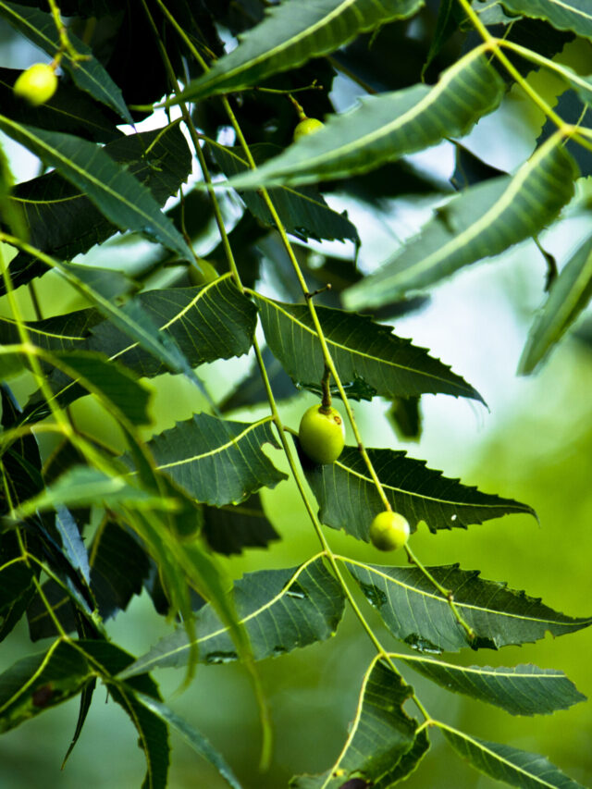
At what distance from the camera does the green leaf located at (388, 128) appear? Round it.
Approximately 27 cm.

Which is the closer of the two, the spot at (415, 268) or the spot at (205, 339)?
The spot at (415, 268).

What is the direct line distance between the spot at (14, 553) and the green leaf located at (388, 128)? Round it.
Approximately 17 cm.

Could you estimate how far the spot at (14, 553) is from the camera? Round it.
Approximately 35 cm.

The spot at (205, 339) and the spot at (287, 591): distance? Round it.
Approximately 8 cm.

